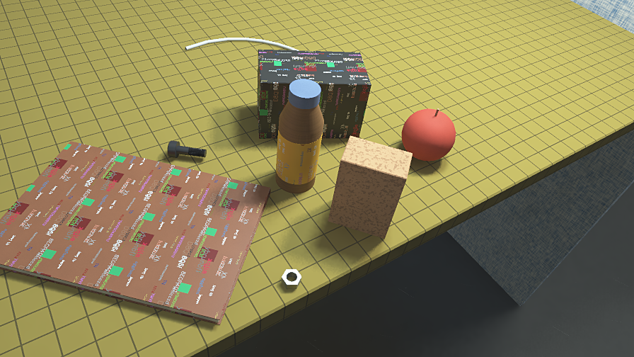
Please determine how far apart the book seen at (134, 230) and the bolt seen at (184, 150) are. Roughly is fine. Approximately 11 centimetres.
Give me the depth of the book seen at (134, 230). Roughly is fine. Close to 44 centimetres.
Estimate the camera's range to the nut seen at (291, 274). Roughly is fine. The depth is 43 centimetres.
